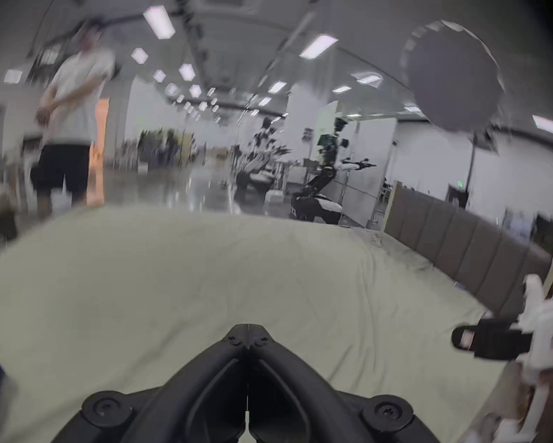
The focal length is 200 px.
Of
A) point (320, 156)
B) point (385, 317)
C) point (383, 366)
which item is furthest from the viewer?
point (320, 156)

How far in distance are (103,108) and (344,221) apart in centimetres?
802.5

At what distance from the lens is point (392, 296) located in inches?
22.37

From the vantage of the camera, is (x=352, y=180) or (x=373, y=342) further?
(x=352, y=180)

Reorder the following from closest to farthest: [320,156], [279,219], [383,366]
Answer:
[383,366] → [279,219] → [320,156]

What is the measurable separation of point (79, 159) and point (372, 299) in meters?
1.777

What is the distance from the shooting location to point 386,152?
2.626 m

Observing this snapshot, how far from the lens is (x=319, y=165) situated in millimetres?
2874

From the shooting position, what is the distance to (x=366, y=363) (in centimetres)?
31.0

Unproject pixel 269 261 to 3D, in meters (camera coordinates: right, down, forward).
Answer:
(-0.022, 0.125, 0.640)

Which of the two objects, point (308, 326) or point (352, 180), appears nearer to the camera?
point (308, 326)

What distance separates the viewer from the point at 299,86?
5574 millimetres

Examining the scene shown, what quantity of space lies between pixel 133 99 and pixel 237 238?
774.6cm

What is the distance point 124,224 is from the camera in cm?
66.3

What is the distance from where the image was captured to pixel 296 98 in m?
5.689

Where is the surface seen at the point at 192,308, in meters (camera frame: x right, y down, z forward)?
(-0.169, 0.178, 0.369)

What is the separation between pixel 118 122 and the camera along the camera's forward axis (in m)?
4.896

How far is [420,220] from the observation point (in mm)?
1052

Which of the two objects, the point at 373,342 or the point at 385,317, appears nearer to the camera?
the point at 373,342

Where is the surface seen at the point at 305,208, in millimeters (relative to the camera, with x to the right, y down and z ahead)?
(388, -180, 2723)

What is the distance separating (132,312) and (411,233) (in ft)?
4.564

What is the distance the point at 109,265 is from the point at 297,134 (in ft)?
20.783

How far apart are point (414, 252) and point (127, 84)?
8153 mm
